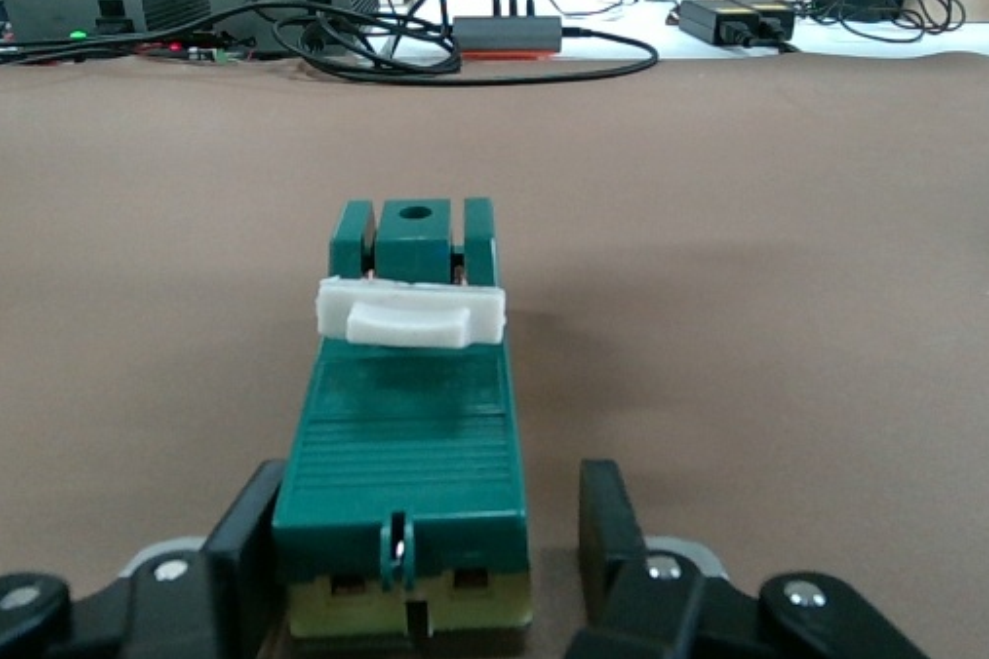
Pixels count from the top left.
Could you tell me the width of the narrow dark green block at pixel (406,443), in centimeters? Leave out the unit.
4

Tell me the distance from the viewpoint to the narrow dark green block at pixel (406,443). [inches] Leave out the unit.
6

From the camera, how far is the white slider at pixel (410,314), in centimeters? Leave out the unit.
15

